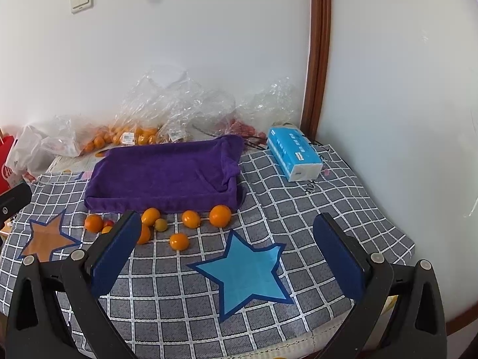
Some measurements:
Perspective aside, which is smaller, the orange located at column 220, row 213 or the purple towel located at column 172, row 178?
orange
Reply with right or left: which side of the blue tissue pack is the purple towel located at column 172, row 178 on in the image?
left
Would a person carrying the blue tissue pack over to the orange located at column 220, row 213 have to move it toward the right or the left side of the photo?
left
